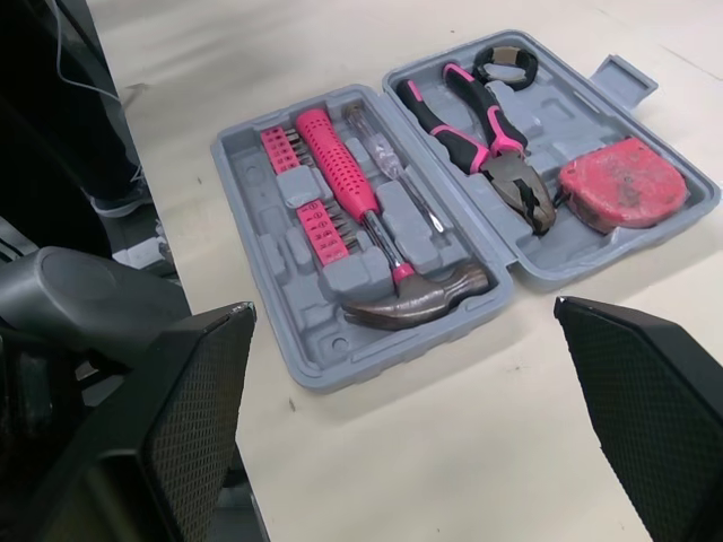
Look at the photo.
viewer distance to the point at (495, 378):
0.218 meters
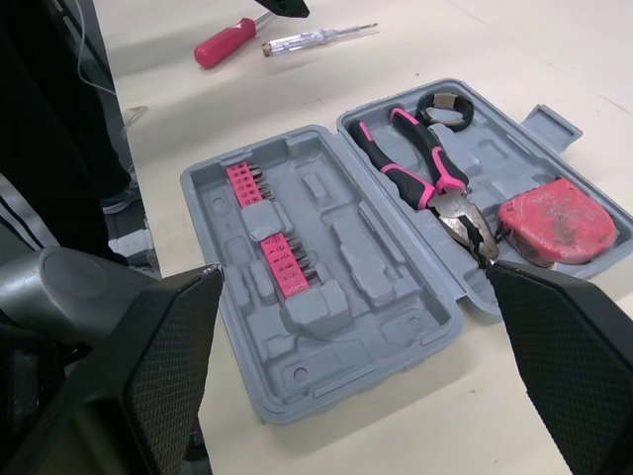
viewer distance to the point at (547, 186):
0.256 meters
